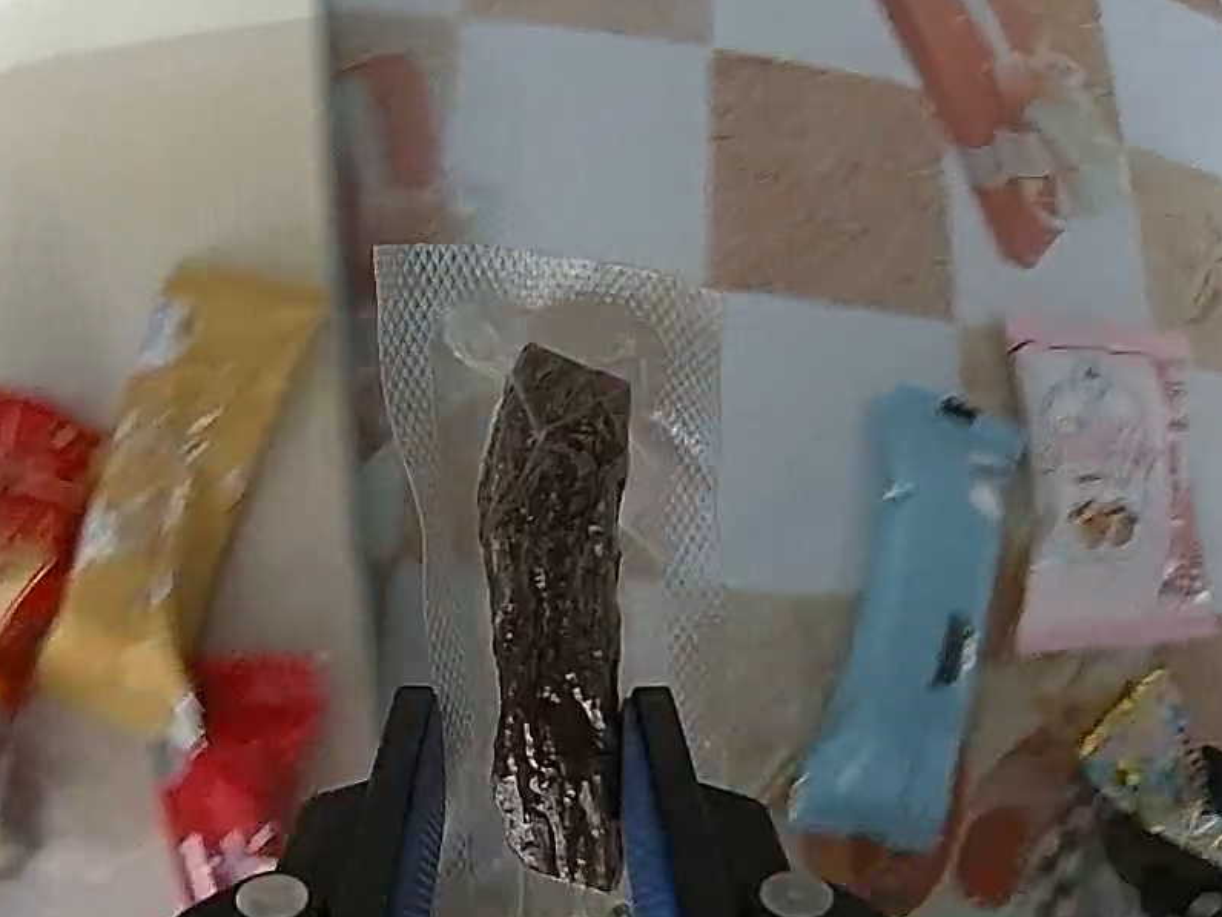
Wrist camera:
Q1. For an observer way out past the dark brown snack bar near column 554, row 463 and the gold wrapper near column 197, row 413, facing the camera, which would be the background object, the gold wrapper near column 197, row 413 or the dark brown snack bar near column 554, row 463? Answer in JSON.
A1. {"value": "the dark brown snack bar"}

Q2. Suppose the dark brown snack bar near column 554, row 463 gets towed away from the gold wrapper near column 197, row 413. Which side of the dark brown snack bar near column 554, row 463 is at the back, left or right? Answer in JSON.
A2. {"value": "left"}

Q3. If the gold wrapper near column 197, row 413 were picked up and set down right beside the dark brown snack bar near column 554, row 463, would it have moved mostly away from the camera or toward the camera? Answer in JSON.
A3. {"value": "toward the camera"}

Q4. If a cursor that belongs on the gold wrapper near column 197, row 413 sat on the dark brown snack bar near column 554, row 463 instead, which way would it be off, left or right? Answer in JSON.
A4. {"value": "right"}

